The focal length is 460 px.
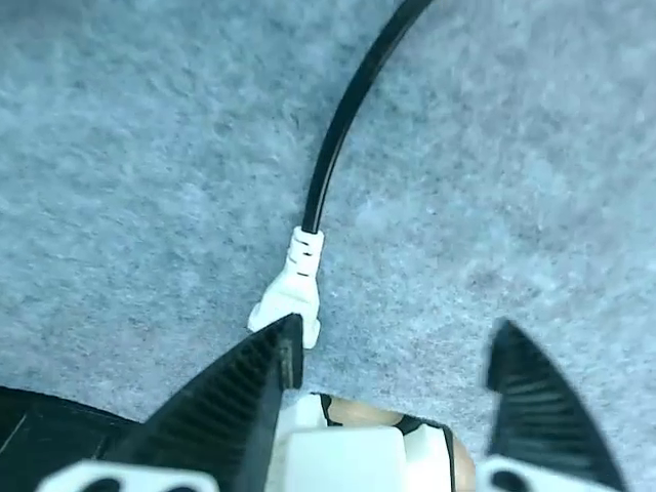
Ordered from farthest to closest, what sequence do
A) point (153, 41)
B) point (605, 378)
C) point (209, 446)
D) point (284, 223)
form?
point (605, 378), point (284, 223), point (153, 41), point (209, 446)

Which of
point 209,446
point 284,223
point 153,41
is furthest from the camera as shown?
point 284,223

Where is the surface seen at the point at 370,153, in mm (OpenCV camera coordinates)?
(9, -28, 135)

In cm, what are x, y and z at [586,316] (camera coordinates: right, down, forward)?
(8.7, 2.4, 16.4)

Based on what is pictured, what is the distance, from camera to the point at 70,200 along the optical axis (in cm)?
14.2

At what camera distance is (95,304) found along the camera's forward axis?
16.2 centimetres

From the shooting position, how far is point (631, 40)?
0.121m

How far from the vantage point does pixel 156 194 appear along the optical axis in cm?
14.1

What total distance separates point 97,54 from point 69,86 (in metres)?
0.013

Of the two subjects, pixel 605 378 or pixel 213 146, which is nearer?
pixel 213 146

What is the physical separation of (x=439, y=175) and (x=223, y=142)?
0.064 meters

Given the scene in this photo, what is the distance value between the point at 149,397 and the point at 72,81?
0.391 feet

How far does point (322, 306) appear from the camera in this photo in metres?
0.162

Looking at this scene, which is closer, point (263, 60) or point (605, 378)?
point (263, 60)

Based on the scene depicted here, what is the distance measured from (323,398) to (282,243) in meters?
0.070

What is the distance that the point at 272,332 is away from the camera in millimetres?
118

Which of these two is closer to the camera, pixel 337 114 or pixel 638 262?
pixel 337 114

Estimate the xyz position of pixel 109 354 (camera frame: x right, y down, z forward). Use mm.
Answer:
(-86, 40, 173)

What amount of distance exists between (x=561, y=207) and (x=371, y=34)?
0.078m

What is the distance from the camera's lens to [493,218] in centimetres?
14.6

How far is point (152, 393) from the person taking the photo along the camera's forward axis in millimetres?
182

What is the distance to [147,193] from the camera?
14.1 centimetres
